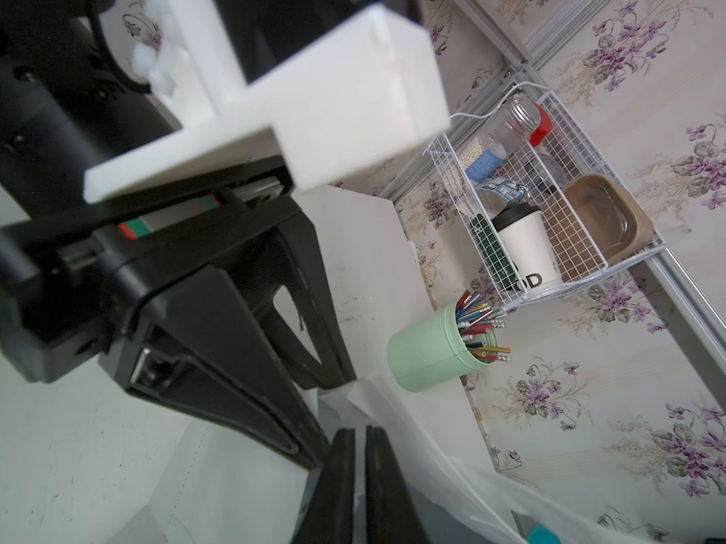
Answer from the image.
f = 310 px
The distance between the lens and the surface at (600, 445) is 52 cm.
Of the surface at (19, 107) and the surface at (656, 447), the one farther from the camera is the surface at (656, 447).
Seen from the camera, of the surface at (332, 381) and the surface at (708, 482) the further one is the surface at (708, 482).
